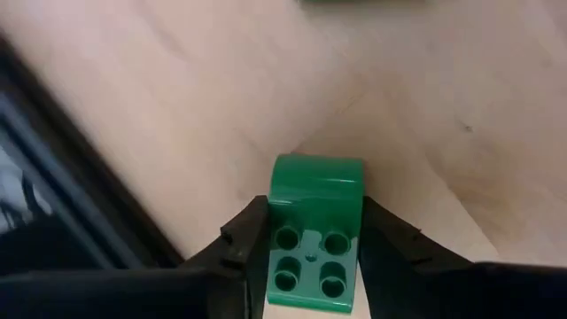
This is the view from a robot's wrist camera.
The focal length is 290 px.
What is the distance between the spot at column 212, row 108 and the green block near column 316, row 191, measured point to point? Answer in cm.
5.2 centimeters.
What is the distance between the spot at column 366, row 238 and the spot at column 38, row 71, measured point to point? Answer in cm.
15.0 centimeters.
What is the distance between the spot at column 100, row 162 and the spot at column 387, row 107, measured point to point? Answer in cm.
12.1 centimeters.
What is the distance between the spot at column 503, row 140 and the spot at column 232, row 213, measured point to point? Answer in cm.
9.9 centimeters.
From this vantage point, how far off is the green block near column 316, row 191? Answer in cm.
8.8 centimeters.
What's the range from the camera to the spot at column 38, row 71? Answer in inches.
4.8 inches.
